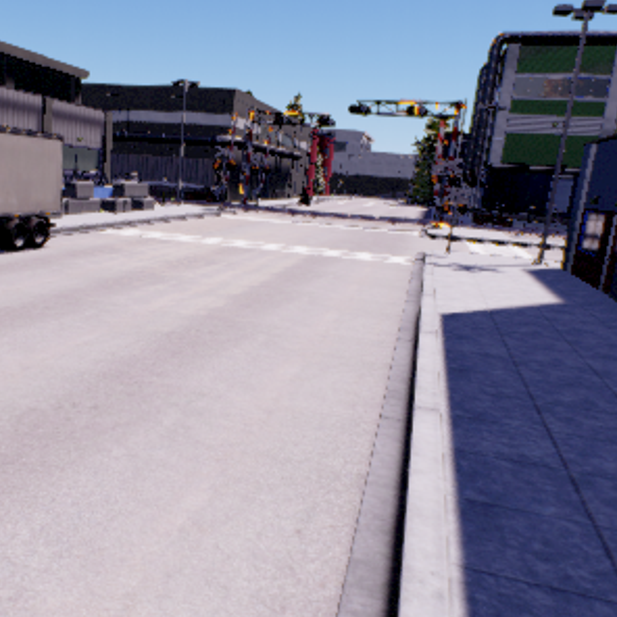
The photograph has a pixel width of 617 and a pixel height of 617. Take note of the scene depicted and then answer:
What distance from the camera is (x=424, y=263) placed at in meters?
26.8

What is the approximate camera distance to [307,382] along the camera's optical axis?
10512mm

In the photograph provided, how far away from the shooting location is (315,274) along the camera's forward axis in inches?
907

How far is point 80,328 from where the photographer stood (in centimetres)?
1222

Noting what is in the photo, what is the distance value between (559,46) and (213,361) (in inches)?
2277

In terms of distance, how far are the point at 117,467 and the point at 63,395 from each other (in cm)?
237

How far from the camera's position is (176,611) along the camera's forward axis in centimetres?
458

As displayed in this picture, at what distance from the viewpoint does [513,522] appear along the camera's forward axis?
244 inches

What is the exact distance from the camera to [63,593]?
179 inches

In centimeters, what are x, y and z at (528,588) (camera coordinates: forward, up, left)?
(517, -206, -155)

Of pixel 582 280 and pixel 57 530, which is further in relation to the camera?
pixel 582 280

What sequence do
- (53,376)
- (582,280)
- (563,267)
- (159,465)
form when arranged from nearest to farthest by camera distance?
(159,465) → (53,376) → (582,280) → (563,267)

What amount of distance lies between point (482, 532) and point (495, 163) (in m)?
59.5

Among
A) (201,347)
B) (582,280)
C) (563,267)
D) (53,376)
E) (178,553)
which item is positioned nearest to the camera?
(178,553)

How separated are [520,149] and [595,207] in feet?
122

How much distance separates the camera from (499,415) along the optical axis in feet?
30.1

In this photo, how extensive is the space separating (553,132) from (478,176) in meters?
6.53

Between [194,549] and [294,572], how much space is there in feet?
2.75

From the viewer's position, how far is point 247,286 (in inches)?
749

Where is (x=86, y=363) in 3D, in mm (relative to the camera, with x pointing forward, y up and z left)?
(10057, -876, 3529)

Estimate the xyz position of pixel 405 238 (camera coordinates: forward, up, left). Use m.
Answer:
(42.87, 4.20, -5.53)

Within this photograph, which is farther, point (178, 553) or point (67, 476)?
point (67, 476)

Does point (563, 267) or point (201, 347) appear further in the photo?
point (563, 267)
